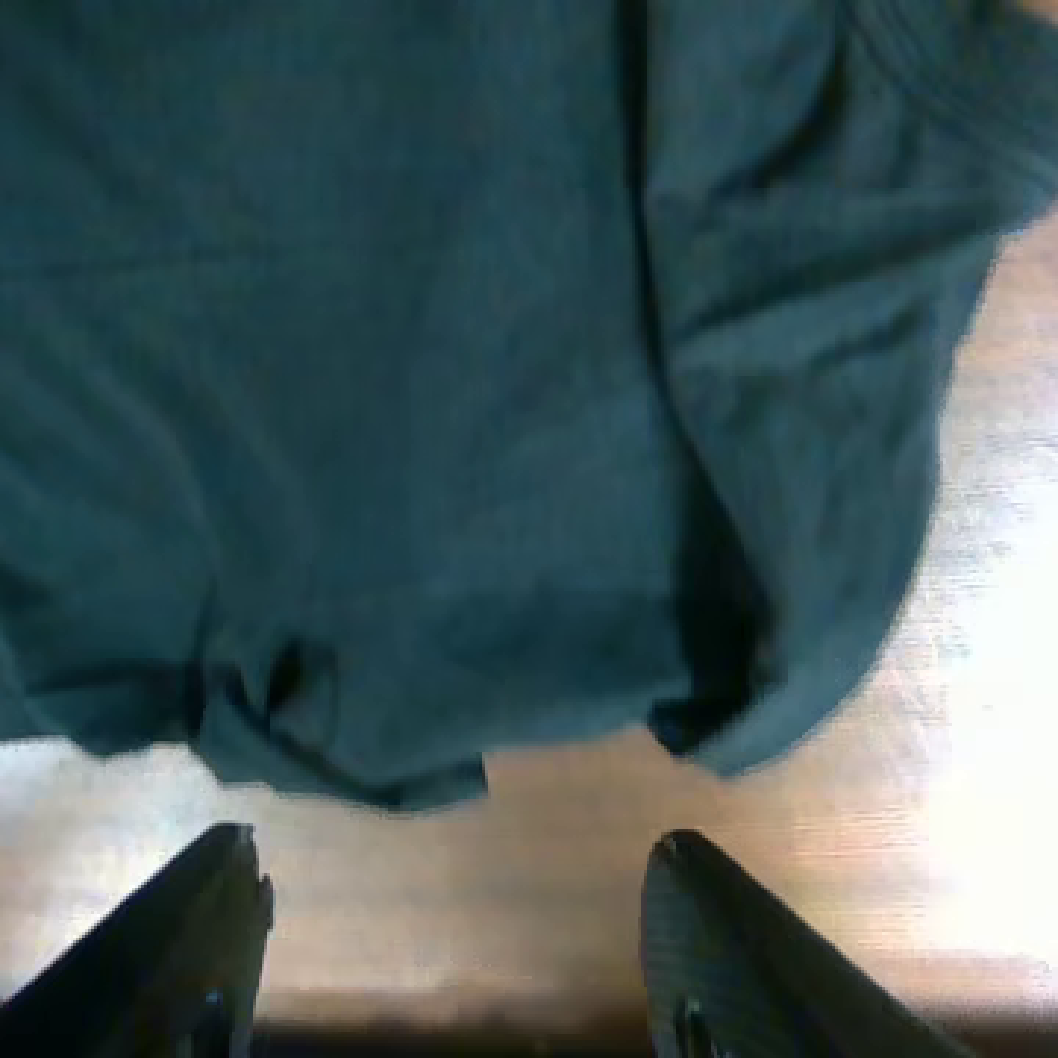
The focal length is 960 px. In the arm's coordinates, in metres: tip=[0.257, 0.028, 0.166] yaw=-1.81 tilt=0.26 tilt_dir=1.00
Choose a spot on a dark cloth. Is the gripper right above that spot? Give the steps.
Dark cloth: pixel (271, 380)
Where the gripper would land: (613, 450)
Gap right in the image ≈ -0.100 m
Gap up in the image ≈ 0.012 m
Image right, in the arm's axes = (cos(yaw), sin(yaw)) = (cos(-1.81), sin(-1.81)) = (-0.237, -0.972)
Image up, in the arm's axes = (-sin(yaw), cos(yaw)) = (0.972, -0.237)
Move = gap right * image right + gap up * image up = -0.100 * (-0.237, -0.972) + 0.012 * (0.972, -0.237) = (0.035, 0.094) m
New position = tip + move = (0.257, 0.028) + (0.035, 0.094) = (0.292, 0.122) m
Length of the move = sqrt(0.035^2 + 0.094^2) = 0.100 m
Lined up (within 0.02 m)? 0.100 >= 0.02, so no
